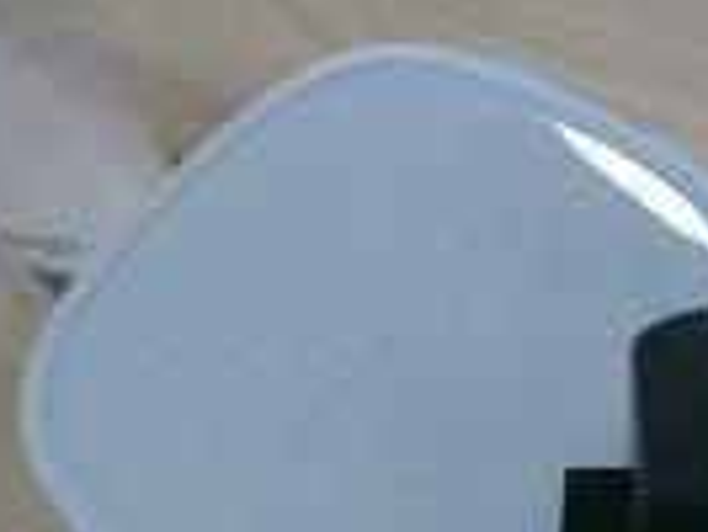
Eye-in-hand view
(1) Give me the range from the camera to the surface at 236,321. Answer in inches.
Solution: About 6.5 in
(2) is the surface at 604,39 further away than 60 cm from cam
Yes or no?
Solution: No
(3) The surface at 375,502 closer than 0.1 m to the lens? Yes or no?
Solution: No
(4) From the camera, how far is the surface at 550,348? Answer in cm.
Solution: About 14.2 cm
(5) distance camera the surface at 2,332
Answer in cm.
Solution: About 36.9 cm
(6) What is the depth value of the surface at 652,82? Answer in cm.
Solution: About 31.5 cm
